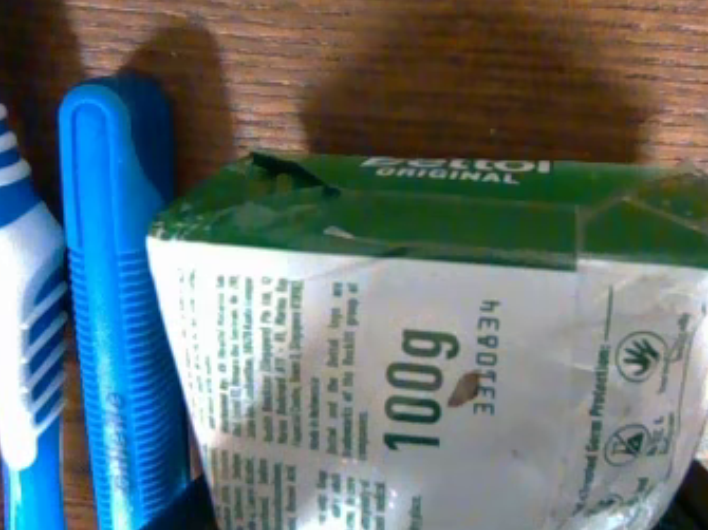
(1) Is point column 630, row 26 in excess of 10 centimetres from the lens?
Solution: Nope.
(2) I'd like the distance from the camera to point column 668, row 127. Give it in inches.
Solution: The depth is 3 inches.
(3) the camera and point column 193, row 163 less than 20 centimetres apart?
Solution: Yep.
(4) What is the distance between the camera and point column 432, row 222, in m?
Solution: It's roughly 0.06 metres from the lens.
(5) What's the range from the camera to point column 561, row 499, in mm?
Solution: Close to 67 millimetres.
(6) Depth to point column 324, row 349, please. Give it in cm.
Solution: 7 centimetres.
